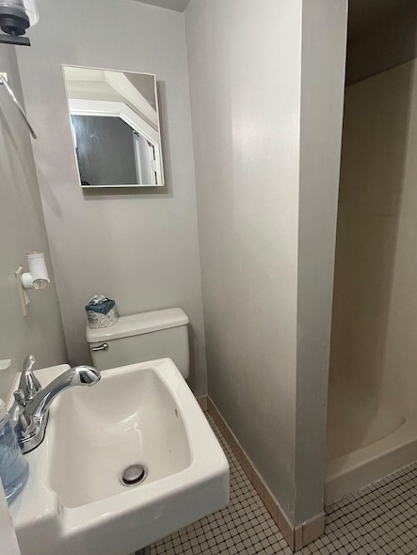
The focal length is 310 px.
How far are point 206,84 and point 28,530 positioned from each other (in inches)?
62.0

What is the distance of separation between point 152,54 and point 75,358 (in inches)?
62.4

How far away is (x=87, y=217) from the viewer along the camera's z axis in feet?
5.26

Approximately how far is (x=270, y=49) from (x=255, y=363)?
1.12 m

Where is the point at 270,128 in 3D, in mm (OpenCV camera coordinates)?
(199, -465, 969)

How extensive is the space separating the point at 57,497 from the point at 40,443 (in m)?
0.14

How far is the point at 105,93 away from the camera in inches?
56.6

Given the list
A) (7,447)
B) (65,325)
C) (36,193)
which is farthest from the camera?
(65,325)

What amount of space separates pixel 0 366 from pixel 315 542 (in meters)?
1.40

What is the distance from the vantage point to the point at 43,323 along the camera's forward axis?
122cm

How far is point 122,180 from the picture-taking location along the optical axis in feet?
5.11

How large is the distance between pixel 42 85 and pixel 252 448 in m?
1.89

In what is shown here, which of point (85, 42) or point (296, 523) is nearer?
point (296, 523)

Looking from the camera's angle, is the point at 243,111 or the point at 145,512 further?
the point at 243,111

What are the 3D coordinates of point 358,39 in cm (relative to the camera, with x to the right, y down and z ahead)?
(82, -129, 164)

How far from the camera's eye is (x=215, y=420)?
1940 mm

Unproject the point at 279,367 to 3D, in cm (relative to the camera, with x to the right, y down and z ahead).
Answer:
(26, 33, 113)

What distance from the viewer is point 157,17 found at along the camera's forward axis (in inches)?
59.7

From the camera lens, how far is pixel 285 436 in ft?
3.79

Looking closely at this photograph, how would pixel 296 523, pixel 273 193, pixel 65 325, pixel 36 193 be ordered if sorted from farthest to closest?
pixel 65 325, pixel 36 193, pixel 296 523, pixel 273 193

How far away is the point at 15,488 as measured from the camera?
0.61 metres

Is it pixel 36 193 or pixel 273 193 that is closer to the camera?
pixel 273 193

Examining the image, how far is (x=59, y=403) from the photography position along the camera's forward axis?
934mm
